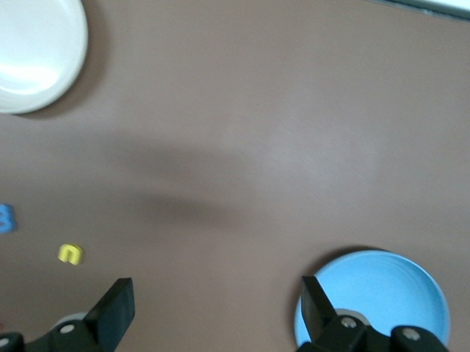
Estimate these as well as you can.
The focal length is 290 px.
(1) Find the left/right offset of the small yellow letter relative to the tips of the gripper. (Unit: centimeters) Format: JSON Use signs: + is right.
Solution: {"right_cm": -21.3}
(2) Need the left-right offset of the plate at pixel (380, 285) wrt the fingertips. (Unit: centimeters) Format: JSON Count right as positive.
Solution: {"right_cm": 20.9}
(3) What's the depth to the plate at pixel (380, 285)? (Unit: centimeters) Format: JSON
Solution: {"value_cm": 38.5}
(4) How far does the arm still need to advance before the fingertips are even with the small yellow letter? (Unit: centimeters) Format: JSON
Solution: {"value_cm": 21.5}
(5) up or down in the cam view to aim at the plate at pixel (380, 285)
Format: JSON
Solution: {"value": "down"}
